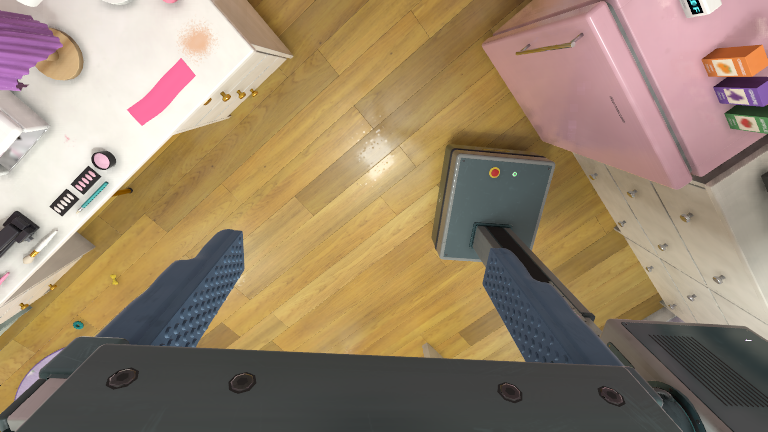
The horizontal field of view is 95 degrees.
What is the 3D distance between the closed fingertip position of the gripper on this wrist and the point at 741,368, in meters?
0.737

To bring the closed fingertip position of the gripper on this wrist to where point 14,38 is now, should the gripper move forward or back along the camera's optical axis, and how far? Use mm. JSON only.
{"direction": "forward", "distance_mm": 516}

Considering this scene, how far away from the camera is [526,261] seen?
130.8 centimetres

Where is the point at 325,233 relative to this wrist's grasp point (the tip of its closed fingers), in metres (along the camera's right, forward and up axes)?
(-0.305, 1.722, -0.074)

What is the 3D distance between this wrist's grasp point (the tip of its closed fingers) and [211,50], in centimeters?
92.1

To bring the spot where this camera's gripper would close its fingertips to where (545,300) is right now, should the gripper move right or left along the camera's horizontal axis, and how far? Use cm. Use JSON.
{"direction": "right", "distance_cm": 6.4}

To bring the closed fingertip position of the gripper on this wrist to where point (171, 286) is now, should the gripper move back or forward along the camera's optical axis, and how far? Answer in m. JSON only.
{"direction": "back", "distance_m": 0.052}

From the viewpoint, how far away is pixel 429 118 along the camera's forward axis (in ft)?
5.544

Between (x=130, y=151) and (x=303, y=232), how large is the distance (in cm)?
99.9

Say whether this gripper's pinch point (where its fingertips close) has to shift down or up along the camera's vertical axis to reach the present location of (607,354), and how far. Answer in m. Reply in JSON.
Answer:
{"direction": "down", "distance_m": 0.020}

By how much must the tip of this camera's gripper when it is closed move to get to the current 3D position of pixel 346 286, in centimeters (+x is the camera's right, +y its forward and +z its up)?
(-20.6, 184.8, -38.2)

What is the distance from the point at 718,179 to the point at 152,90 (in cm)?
150.2

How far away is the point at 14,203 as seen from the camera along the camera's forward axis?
98.3cm

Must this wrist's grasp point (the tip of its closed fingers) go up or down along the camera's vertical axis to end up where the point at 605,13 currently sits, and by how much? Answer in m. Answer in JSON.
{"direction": "up", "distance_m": 0.476}

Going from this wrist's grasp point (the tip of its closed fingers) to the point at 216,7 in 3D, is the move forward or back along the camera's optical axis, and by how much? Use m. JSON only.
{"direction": "forward", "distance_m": 0.673}

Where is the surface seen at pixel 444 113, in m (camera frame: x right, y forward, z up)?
(0.288, 1.685, 0.489)

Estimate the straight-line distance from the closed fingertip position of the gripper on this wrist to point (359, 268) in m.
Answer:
1.834

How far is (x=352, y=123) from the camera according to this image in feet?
5.520

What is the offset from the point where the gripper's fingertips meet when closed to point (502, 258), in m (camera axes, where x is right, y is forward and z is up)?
(0.059, -0.009, 0.001)

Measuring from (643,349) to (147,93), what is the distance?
47.22 inches
